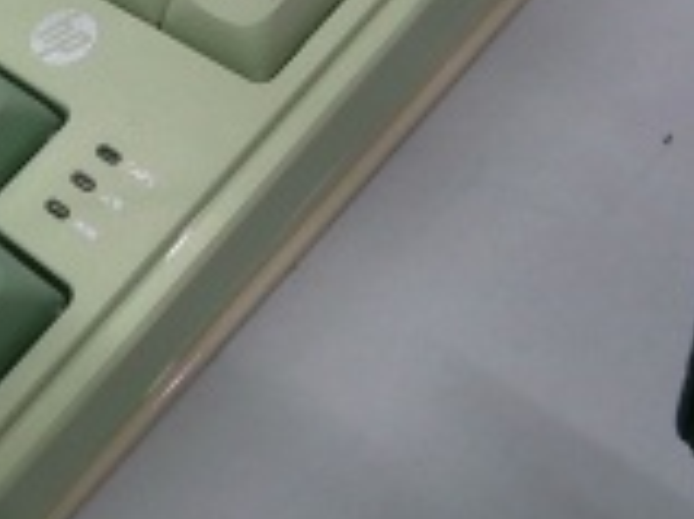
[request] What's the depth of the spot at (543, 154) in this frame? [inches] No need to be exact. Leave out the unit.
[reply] 6
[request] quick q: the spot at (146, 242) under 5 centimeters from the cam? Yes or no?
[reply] no
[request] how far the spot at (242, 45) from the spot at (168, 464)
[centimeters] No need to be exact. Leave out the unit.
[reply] 6
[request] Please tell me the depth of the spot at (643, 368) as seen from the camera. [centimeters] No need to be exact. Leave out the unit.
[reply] 14
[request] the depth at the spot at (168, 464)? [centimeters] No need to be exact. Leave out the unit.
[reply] 13
